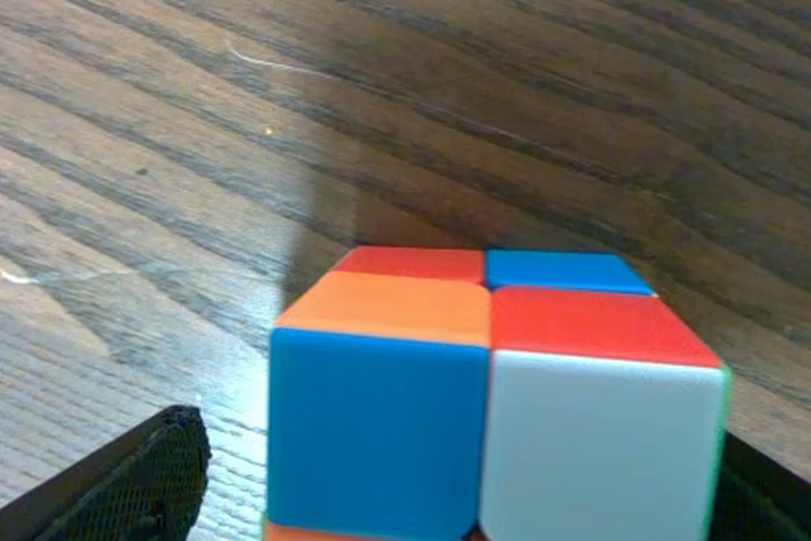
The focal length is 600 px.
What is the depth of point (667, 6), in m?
0.103
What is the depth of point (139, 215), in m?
0.121
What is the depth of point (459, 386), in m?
0.066
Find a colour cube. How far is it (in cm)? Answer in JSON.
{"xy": [499, 392], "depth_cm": 6.5}
